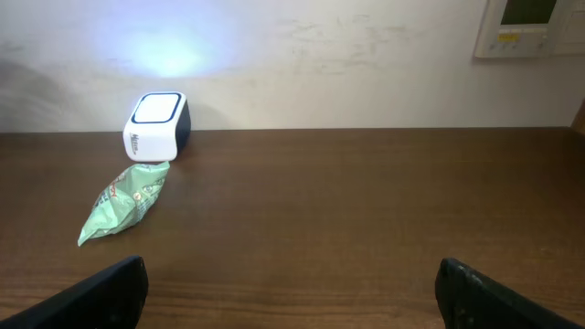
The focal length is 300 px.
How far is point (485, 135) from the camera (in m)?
0.589
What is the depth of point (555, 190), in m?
0.423
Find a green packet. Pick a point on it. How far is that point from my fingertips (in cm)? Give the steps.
Where the fingertips would meet: pixel (289, 272), depth ~ 9.5 cm
Green packet: pixel (126, 199), depth ~ 35.3 cm
Ahead = object depth - fingertip depth = 35.3 - 9.5 = 25.8 cm
Right of the fingertips ~ -19.5 cm
Down from the fingertips ~ 0.9 cm
Straight-line distance = sqrt(ahead**2 + right**2 + down**2) = sqrt(25.8**2 + (-19.5)**2 + 0.9**2) = 32.4 cm
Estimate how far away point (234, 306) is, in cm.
27.3
